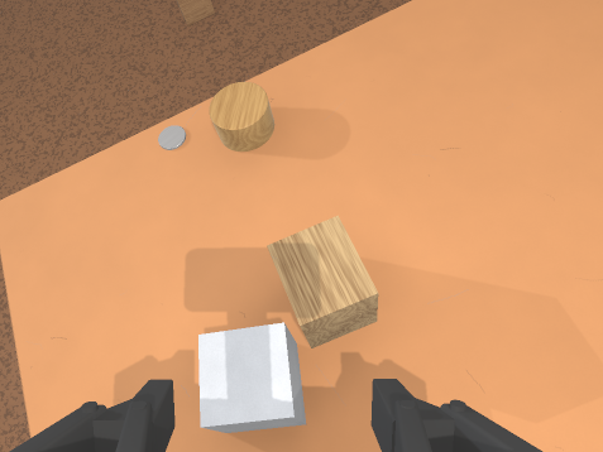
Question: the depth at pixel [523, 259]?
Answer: 26.4 cm

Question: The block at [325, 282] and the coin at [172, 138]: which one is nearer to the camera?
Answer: The block

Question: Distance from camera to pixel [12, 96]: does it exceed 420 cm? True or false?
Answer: False

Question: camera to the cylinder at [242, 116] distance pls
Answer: 30.6 cm

